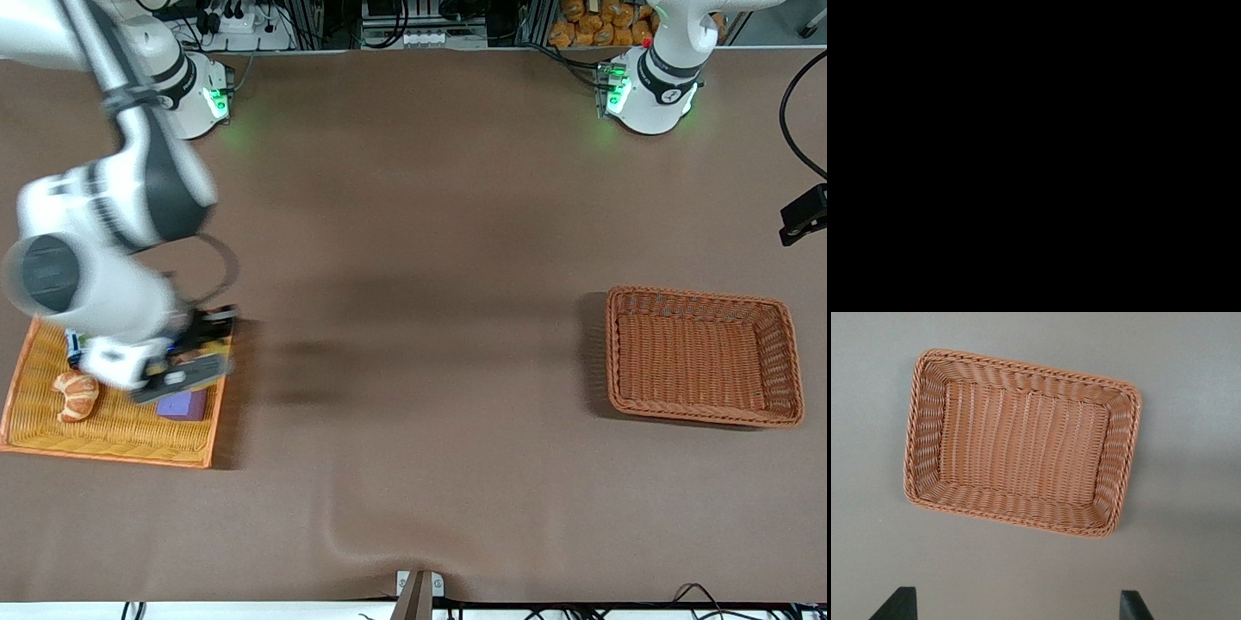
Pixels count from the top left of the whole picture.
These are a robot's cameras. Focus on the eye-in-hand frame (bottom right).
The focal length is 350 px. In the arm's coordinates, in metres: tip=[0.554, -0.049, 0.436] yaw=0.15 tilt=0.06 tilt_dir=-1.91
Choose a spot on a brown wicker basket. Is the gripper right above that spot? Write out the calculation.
Brown wicker basket: at (1019, 366)
Going straight down, the gripper lands at: (1041, 479)
Error right in the image ≈ -0.028 m
Error up in the image ≈ 0.178 m
Image right, in the arm's axes = (cos(yaw), sin(yaw)) = (cos(0.15), sin(0.15)) = (0.989, 0.149)
Image up, in the arm's axes = (-sin(yaw), cos(yaw)) = (-0.149, 0.989)
Move = error right * image right + error up * image up = -0.028 * (0.989, 0.149) + 0.178 * (-0.149, 0.989) = (-0.054, 0.172) m
Target = tip + move = (0.554, -0.049) + (-0.054, 0.172) = (0.500, 0.123) m
Distance to move = sqrt((-0.054)^2 + 0.172^2) = 0.180 m
Lined up (within 0.02 m)? 0.180 >= 0.02, so no
